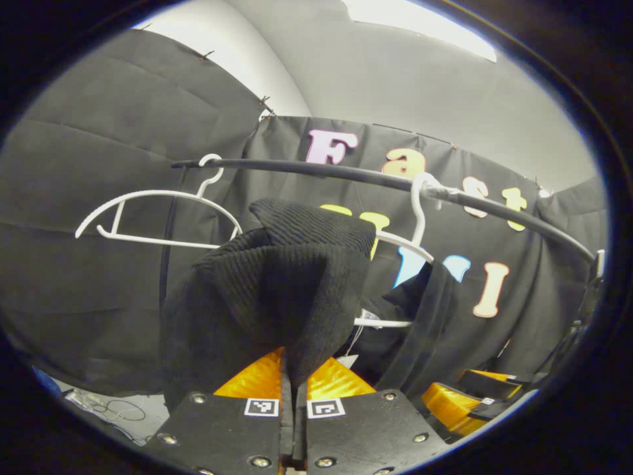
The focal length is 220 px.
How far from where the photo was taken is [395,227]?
3.044 feet

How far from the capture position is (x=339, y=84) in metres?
2.01

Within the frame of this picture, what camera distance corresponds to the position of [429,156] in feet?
3.15

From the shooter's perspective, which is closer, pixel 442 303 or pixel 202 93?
pixel 442 303

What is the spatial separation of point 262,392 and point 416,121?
10.427ft

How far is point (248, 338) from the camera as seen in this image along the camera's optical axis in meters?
0.12

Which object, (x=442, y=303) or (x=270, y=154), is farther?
(x=270, y=154)

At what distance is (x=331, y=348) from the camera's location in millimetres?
101

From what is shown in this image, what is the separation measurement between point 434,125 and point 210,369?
319.2 centimetres

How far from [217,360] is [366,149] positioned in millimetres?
1239

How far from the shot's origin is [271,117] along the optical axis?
122.5cm

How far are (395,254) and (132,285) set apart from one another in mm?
1185

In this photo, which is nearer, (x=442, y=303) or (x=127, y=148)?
(x=442, y=303)

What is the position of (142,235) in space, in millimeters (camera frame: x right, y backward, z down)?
(-724, -663, -13)

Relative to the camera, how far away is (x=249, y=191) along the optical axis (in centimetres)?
107.8

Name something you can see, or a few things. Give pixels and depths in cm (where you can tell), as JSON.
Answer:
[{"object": "black rail", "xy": [372, 177], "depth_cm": 25.6}, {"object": "white hanger", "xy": [155, 217]}, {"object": "black knit garment", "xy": [273, 297], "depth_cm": 12.1}]

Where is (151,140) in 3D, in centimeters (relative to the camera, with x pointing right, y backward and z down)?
(-68.2, -59.5, -48.1)

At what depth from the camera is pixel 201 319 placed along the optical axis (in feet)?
0.40
